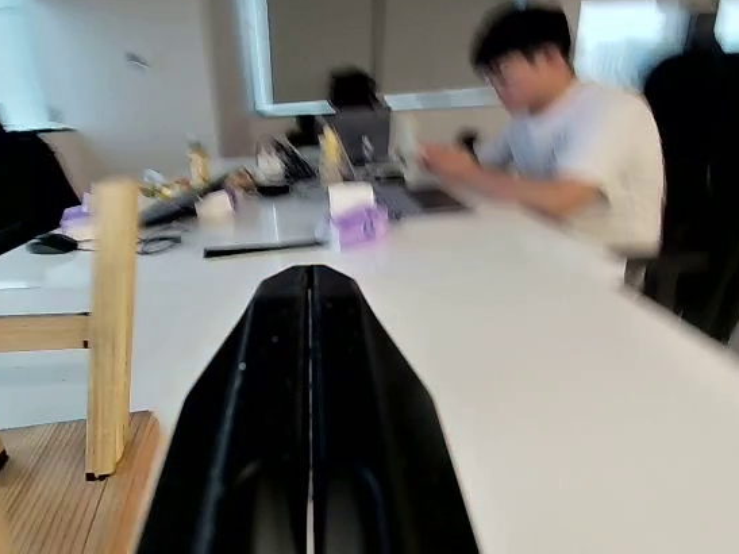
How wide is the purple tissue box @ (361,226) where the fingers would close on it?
It measures about 6.6 cm.
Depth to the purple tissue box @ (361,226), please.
About 77.8 cm from the camera.
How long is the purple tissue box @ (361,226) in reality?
11.4 cm.
